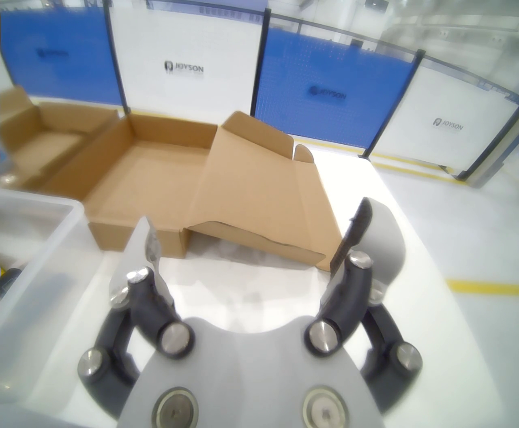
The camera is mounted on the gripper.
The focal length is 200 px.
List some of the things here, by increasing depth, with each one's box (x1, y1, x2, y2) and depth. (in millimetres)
open brown cardboard box: [41, 112, 341, 270], 354 mm
white partition panel: [111, 7, 261, 123], 1940 mm
blue partition panel: [255, 28, 412, 148], 1991 mm
white partition panel: [375, 60, 518, 172], 2143 mm

